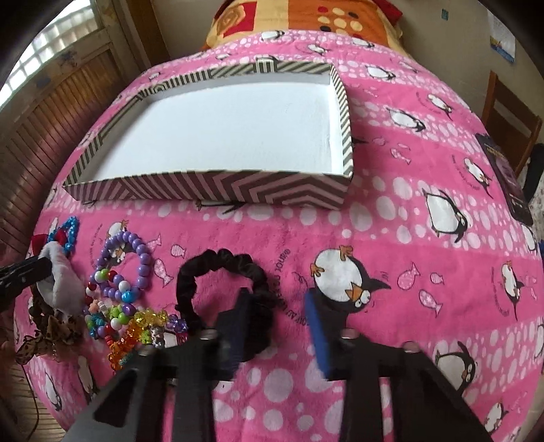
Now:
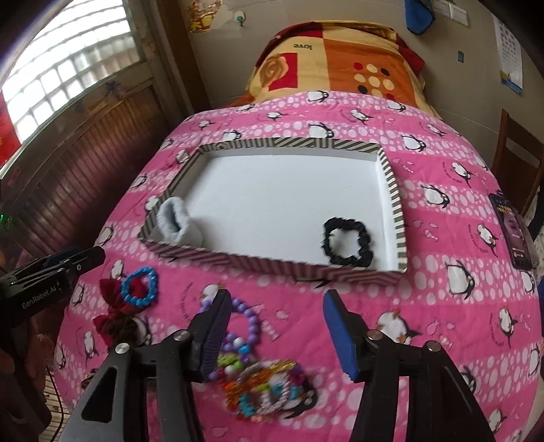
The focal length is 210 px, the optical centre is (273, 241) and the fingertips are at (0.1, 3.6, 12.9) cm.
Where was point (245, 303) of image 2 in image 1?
[140, 239]
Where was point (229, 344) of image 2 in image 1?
[114, 290]
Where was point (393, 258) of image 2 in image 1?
[339, 168]
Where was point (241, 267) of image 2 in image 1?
[141, 196]
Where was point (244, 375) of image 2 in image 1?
[123, 329]
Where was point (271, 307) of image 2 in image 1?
[166, 242]
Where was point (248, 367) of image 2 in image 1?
[131, 320]
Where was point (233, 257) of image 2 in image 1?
[127, 182]
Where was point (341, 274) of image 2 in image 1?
[249, 185]
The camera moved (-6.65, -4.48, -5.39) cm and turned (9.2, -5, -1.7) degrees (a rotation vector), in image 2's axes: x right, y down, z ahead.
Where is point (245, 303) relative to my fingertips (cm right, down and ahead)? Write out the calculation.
In image 1: (140, 239)
Lens distortion: too large to triangulate
Estimated depth ≈ 21.1 cm
Right of the camera ≈ -2.9 cm
Down from the camera ≈ 6.5 cm
From the fingertips = (right, down, depth) − fingertips = (-2.9, 6.5, 21.1) − (0.1, 3.6, 12.9) = (-3.0, 2.9, 8.2) cm
Between the fingers? no
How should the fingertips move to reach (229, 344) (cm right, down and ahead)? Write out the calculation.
In image 1: (114, 290)
Lens distortion: too large to triangulate
Estimated depth ≈ 18.3 cm
Right of the camera ≈ -4.3 cm
Down from the camera ≈ 10.0 cm
From the fingertips = (right, down, depth) − fingertips = (-4.3, 10.0, 18.3) − (0.1, 3.6, 12.9) = (-4.4, 6.4, 5.4) cm
Between the fingers? no
